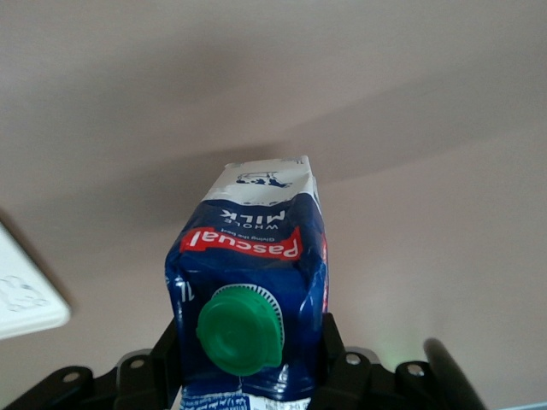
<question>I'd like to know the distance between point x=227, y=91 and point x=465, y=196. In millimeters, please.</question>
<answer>318 mm</answer>
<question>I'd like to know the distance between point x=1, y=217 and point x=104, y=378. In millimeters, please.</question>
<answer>415 mm</answer>
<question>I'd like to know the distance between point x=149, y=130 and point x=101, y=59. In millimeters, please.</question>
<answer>79 mm</answer>
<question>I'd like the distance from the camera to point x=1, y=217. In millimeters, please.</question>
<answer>Its depth is about 409 mm.</answer>
